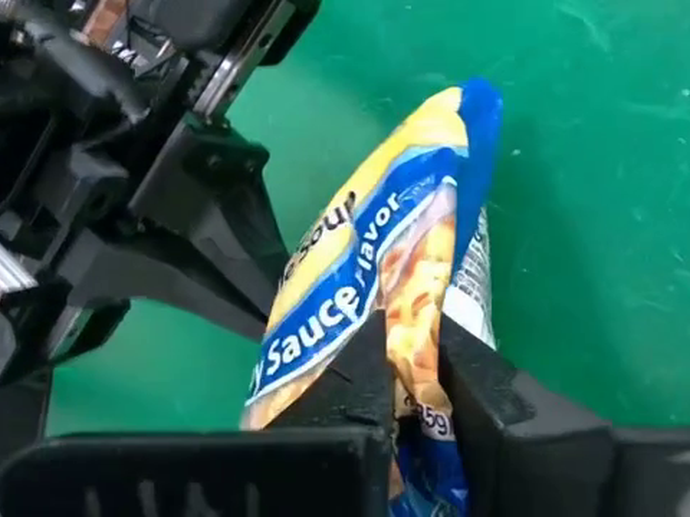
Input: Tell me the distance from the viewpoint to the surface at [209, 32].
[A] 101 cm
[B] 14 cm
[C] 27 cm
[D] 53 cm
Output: B
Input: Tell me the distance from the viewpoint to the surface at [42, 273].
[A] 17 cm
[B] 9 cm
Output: A
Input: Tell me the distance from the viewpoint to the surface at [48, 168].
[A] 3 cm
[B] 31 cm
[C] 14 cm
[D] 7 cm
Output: C
